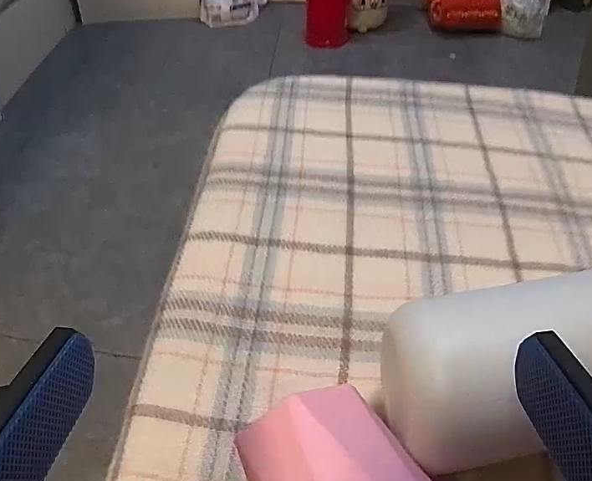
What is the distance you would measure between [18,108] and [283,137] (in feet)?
4.166

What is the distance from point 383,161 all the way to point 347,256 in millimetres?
83

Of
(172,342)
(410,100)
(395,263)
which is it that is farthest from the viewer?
(410,100)

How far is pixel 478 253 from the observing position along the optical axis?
27.3cm

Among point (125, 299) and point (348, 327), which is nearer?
point (348, 327)

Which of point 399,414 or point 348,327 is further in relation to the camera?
point 348,327

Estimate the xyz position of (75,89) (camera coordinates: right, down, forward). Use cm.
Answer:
(-63.8, -42.0, 134.2)

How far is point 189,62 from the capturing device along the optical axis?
1.418m

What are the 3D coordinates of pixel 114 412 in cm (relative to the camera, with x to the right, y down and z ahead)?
(-27.7, 27.0, 73.1)

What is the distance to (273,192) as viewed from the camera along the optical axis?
306 mm

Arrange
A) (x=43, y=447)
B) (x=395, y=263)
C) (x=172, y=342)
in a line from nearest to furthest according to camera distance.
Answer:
(x=43, y=447) < (x=172, y=342) < (x=395, y=263)

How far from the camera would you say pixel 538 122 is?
351 millimetres

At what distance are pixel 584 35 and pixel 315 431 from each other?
76.17 inches

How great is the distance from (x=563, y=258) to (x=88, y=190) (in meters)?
1.008

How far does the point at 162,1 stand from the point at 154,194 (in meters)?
0.901

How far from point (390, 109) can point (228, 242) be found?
0.164 m

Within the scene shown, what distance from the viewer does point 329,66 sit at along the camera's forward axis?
1.385 m

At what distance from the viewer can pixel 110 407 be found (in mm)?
737

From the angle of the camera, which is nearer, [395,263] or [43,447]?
[43,447]

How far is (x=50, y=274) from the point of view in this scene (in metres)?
0.910

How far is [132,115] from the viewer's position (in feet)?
4.087

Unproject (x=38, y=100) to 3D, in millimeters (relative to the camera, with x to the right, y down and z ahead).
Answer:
(-746, -387, 1317)

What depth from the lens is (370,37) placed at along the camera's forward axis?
59.20 inches
